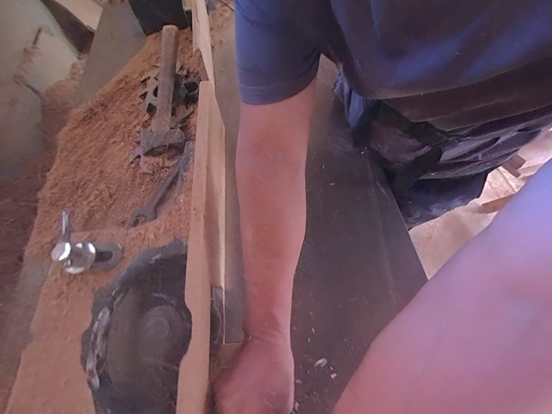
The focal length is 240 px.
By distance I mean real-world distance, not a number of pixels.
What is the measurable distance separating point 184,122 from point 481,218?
56.85 inches

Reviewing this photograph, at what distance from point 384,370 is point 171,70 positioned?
2.064 feet

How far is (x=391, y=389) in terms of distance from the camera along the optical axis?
180 millimetres

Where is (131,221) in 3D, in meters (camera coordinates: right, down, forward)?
(-0.269, 0.028, 0.444)

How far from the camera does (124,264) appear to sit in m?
0.297

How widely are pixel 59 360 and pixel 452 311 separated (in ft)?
1.231

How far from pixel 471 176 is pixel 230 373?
1.730 feet

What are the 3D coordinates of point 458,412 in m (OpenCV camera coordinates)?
(0.117, 0.132, 0.153)

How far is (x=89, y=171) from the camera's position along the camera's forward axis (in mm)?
486

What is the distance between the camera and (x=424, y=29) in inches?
6.59

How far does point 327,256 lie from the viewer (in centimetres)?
41.2

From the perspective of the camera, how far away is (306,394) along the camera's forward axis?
331 millimetres

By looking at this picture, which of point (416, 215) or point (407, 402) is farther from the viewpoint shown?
point (416, 215)

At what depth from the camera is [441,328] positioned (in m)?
0.171

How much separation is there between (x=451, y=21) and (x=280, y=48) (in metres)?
0.132

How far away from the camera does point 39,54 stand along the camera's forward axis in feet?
3.539

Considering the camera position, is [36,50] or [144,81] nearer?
[144,81]

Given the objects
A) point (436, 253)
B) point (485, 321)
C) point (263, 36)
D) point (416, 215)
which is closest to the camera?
point (485, 321)

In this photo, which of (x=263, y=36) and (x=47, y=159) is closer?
(x=263, y=36)

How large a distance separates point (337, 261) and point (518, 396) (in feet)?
0.887

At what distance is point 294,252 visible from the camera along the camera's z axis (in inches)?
11.98

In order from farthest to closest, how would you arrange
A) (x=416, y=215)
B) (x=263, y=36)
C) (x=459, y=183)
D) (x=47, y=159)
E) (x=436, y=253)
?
(x=436, y=253) > (x=47, y=159) > (x=416, y=215) > (x=459, y=183) > (x=263, y=36)

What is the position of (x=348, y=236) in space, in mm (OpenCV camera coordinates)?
(132, 53, 430)
